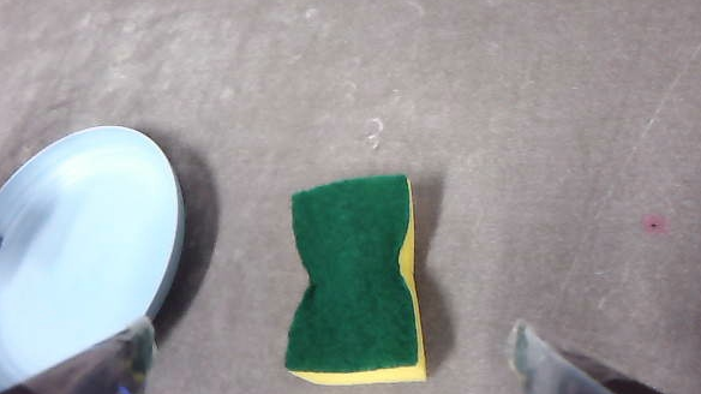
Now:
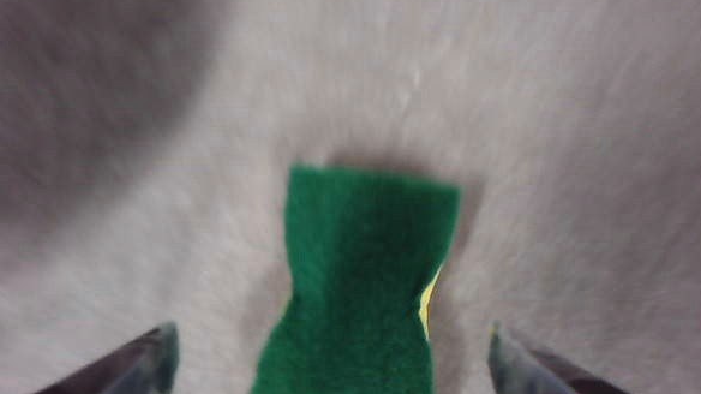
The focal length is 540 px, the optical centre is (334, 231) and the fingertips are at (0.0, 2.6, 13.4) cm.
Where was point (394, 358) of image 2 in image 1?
[379, 301]
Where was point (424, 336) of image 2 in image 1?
[404, 284]
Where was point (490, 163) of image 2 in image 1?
[444, 165]
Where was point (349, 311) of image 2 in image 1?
[342, 277]
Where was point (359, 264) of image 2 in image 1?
[343, 243]
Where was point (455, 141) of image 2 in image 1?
[415, 156]
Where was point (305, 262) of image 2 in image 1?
[310, 255]
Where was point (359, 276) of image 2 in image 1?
[344, 251]
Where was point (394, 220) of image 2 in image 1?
[362, 206]
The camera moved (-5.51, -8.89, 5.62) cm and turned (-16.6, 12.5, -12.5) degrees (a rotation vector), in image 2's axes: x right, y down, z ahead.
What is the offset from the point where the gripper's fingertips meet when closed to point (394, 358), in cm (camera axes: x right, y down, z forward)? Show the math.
Same point in image 1: (379, 301)
Lens distortion: small
Corrected for the turn = (379, 301) rotated by (16.6, -12.5, 12.5) degrees = (262, 139)
Parallax in y = 139 - 358 = -219 px
Pixels from centre = 139 - 231 = -92 px
Depth = (focal length * move down - pixels from centre * move ahead) / parallax = (540 * (-8.89) - (-92) * 5.62) / (-219) = (-4800.6 - (-517.04)) / (-219) = -4283.56 / (-219) = 19.6 cm
Right of the camera = (x - centre x) * depth / focal length = (394 - 334) * 19.6 / 540 = 2.2 cm
Down from the camera = (y - centre y) * depth / focal length = (358 - 231) * 19.6 / 540 = 4.6 cm
From the fingertips = (right, down, depth) - fingertips = (2.2, 4.6, 19.6) - (0.0, 2.6, 13.4) = (2.2, 2.0, 6.2) cm
Is that point where the fingertips would close? no
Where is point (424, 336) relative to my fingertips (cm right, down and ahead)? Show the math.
Same point in image 1: (404, 284)
Lens distortion: small
Corrected for the turn = (404, 284) rotated by (16.6, -12.5, 12.5) degrees = (290, 128)
Parallax in y = 128 - 336 = -208 px
Pixels from centre = 128 - 231 = -103 px
Depth = (focal length * move down - pixels from centre * move ahead) / parallax = (540 * (-8.89) - (-103) * 5.62) / (-208) = (-4800.6 - (-578.86)) / (-208) = -4221.74 / (-208) = 20.3 cm
Right of the camera = (x - centre x) * depth / focal length = (424 - 334) * 20.3 / 540 = 3.4 cm
Down from the camera = (y - centre y) * depth / focal length = (336 - 231) * 20.3 / 540 = 3.9 cm
From the fingertips = (right, down, depth) - fingertips = (3.4, 3.9, 20.3) - (0.0, 2.6, 13.4) = (3.4, 1.3, 6.9) cm
Is that point where the fingertips would close? no
